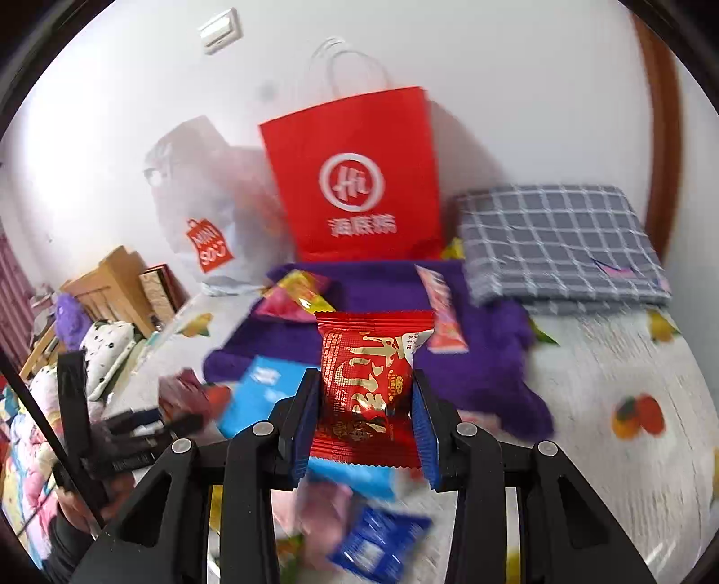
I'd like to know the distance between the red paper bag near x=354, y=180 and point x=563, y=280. 0.289 meters
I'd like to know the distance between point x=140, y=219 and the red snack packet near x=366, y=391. 0.896 meters
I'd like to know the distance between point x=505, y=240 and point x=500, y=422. 0.240 meters
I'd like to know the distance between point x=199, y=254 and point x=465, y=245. 0.444 meters
